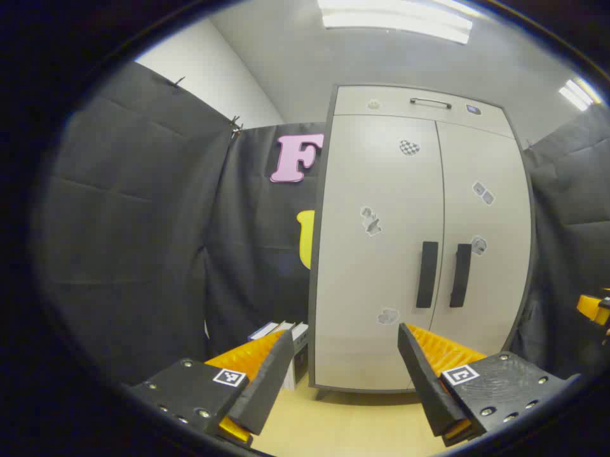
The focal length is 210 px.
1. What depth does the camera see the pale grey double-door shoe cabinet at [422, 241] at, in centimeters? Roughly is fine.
36
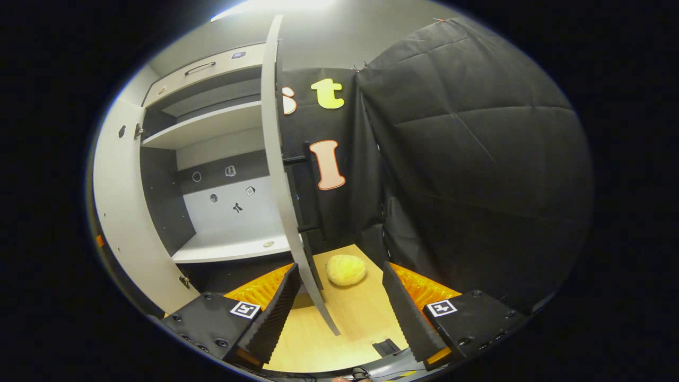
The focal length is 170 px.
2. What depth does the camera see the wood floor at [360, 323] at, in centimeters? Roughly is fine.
43
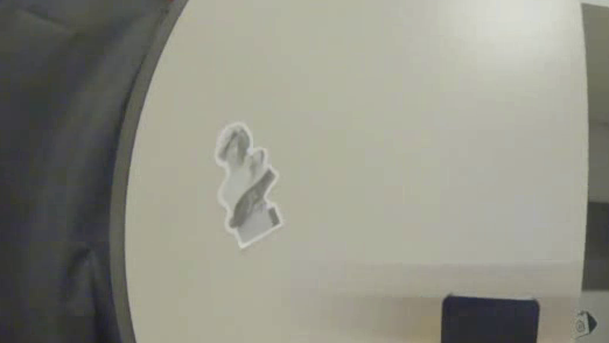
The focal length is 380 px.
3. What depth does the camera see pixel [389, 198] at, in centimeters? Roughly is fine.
15
